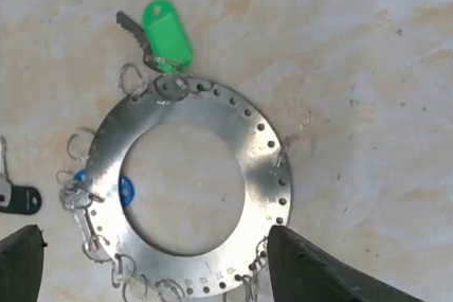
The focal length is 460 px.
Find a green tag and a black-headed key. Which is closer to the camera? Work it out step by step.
Green tag: pixel (168, 40), depth ≈ 28.4 cm
Black-headed key: pixel (13, 198), depth ≈ 35.4 cm
Comparison: 28.4 < 35.4
Answer: green tag
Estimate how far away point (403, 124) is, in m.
0.236
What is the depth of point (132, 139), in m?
0.304
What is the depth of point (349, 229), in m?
0.253
